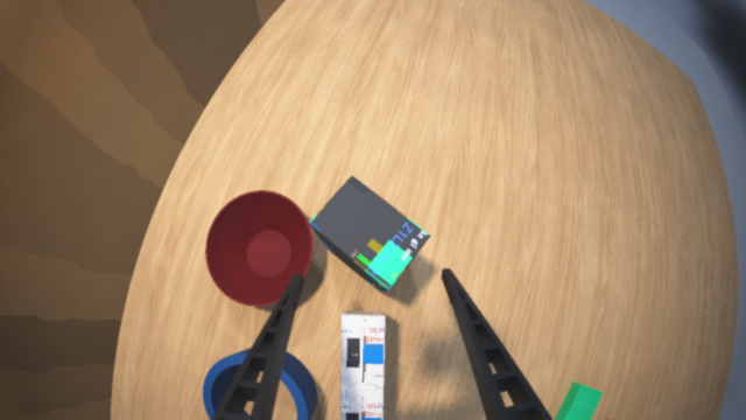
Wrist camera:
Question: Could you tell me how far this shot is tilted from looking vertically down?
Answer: 17°

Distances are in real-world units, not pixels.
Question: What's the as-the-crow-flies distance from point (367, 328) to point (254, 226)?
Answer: 0.15 m

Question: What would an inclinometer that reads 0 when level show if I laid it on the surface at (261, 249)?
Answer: 0°

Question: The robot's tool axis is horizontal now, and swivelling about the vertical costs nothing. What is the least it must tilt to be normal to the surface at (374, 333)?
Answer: 90°

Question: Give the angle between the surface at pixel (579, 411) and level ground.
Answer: 0°

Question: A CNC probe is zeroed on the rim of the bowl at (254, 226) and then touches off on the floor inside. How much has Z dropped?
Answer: 0.03 m

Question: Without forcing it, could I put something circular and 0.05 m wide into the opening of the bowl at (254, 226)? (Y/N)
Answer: Y

